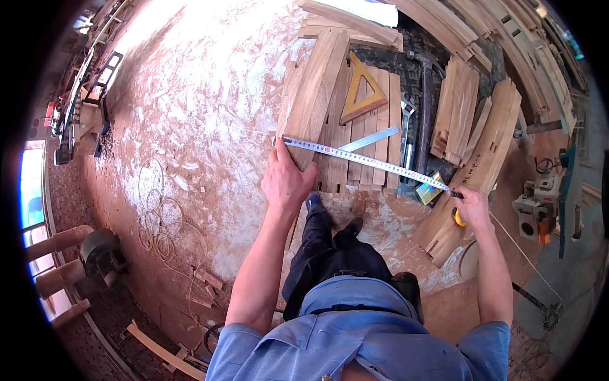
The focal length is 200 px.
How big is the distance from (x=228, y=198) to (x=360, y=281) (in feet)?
3.804

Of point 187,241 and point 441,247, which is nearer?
point 441,247

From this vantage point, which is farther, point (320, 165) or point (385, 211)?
point (385, 211)

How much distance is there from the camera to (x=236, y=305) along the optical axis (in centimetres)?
26.8

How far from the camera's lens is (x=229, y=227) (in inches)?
51.17

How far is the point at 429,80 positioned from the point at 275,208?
1.863 ft

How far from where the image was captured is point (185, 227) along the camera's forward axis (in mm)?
1294

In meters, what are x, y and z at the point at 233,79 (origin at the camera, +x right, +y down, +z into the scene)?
(-0.636, -0.846, 1.141)

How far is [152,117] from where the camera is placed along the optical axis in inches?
45.39

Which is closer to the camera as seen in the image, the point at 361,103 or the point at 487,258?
the point at 487,258

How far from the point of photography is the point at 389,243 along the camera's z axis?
126.6 cm

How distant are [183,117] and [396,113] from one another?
4.962ft

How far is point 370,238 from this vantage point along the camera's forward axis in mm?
1256

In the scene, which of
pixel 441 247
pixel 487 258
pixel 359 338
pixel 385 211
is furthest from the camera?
pixel 385 211

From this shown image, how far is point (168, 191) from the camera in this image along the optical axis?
126.7 cm

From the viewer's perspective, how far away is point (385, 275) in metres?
0.497

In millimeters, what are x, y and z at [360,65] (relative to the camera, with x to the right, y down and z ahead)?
(106, -344, 430)

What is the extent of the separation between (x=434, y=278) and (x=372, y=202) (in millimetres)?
829

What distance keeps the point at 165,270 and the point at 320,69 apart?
2.053m

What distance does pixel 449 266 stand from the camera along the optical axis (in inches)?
48.52

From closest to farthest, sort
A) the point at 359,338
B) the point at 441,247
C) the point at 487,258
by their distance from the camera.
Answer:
the point at 359,338 < the point at 487,258 < the point at 441,247

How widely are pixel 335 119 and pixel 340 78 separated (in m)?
0.119

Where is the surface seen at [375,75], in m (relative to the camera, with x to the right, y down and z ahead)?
(0.148, -0.318, 0.435)
